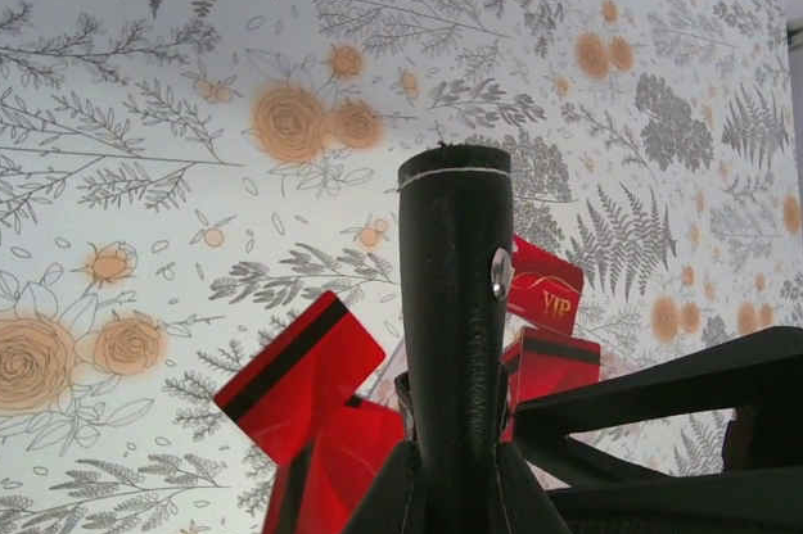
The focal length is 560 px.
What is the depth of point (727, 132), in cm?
58.8
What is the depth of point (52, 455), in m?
0.239
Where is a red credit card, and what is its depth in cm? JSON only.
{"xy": [298, 381], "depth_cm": 30.2}
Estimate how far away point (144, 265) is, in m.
0.265
